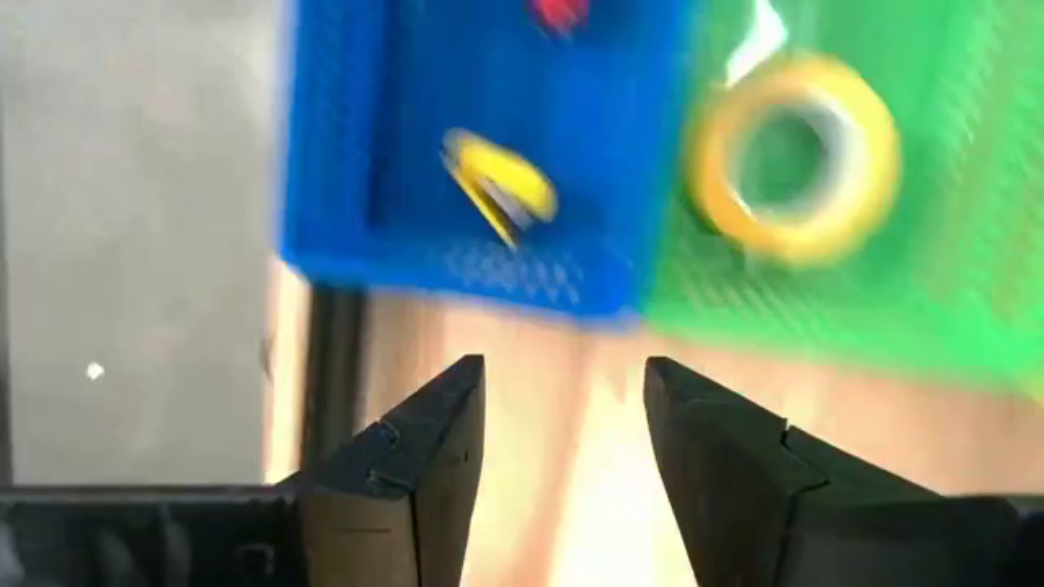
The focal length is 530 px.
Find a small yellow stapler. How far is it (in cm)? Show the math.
Location: (498, 181)
Edges: (471, 199), (522, 159)
Apparent span = sqrt((522 - 471)**2 + (199 - 159)**2) = 65 px
Real span ~ 2.4 cm
Depth = focal length * real span / apparent span = 530 * 2.4 / 65 = 19.6 cm
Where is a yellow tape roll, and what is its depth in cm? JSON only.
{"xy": [795, 155], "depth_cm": 18.1}
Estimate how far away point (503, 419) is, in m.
0.229
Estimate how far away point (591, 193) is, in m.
0.203
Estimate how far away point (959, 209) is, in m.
0.182
